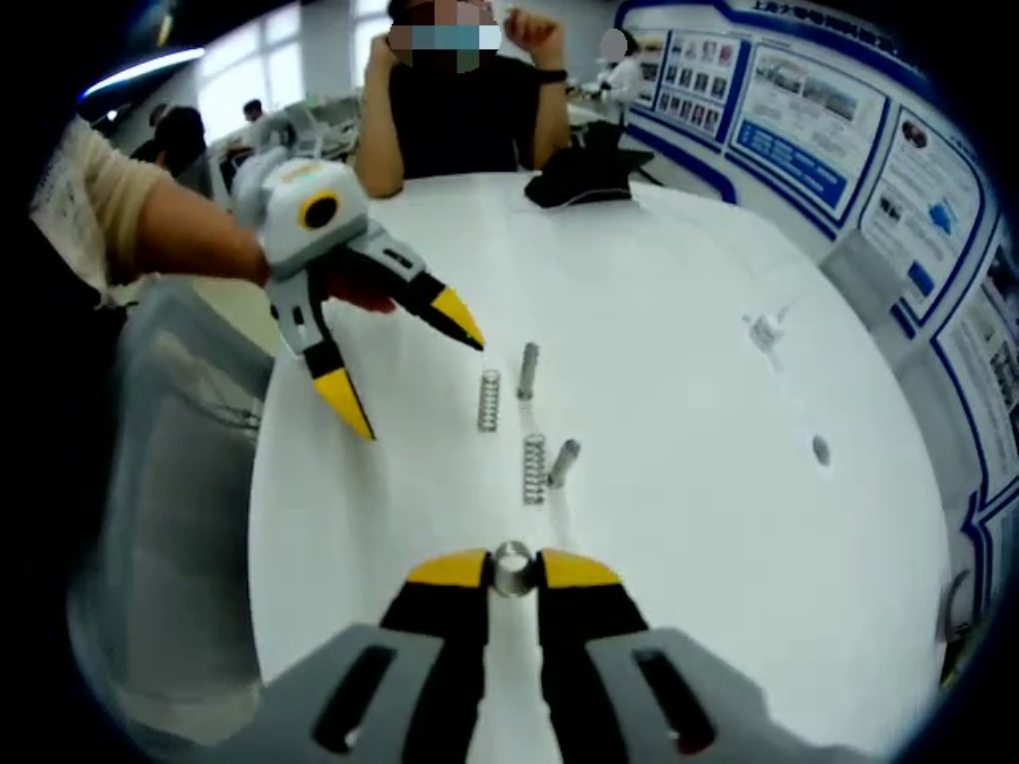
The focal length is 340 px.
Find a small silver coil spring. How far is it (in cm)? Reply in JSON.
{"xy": [535, 441], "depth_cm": 25.6}
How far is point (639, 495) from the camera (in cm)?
24.2
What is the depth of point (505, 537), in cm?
21.9
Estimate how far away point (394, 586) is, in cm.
19.1
